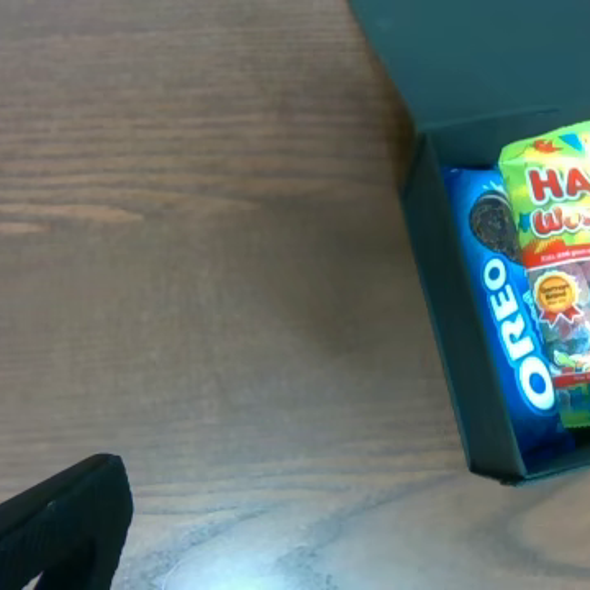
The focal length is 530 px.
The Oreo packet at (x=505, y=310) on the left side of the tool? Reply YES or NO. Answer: NO
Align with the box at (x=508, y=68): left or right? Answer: right
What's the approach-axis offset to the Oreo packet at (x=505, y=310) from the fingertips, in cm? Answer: 19.0
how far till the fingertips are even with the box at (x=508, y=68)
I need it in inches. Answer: 10.7
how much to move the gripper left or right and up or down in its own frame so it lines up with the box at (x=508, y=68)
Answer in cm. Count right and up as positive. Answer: 8.3, 5.5
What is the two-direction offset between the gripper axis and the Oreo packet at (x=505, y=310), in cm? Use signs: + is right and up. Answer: 7.6, -6.5
